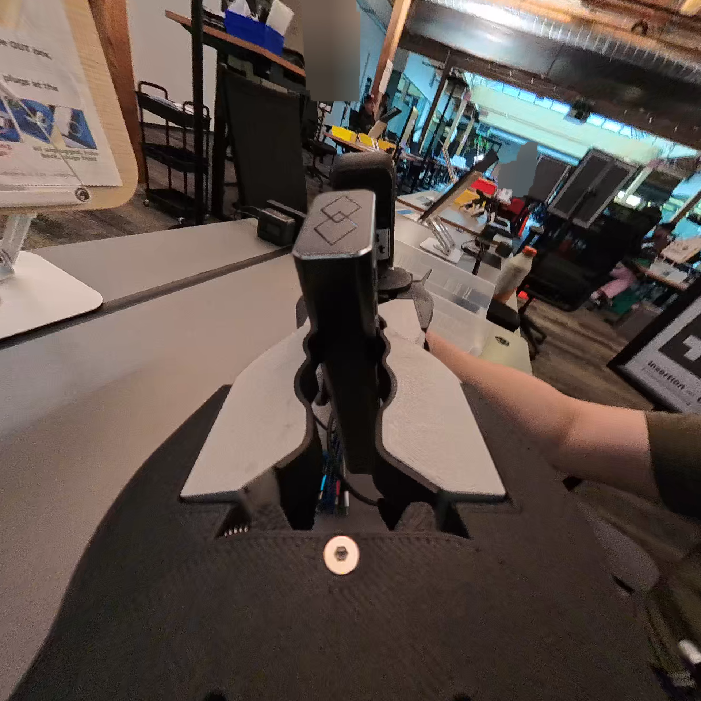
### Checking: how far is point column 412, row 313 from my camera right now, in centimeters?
Around 19 cm.

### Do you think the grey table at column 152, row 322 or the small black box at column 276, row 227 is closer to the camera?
It's the grey table.

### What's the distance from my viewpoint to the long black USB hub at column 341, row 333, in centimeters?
That's 11 cm.

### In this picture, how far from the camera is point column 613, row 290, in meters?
Close to 3.66 m.

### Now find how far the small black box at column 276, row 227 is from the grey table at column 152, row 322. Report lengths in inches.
About 15 in.

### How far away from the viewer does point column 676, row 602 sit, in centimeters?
Roughly 29 cm.

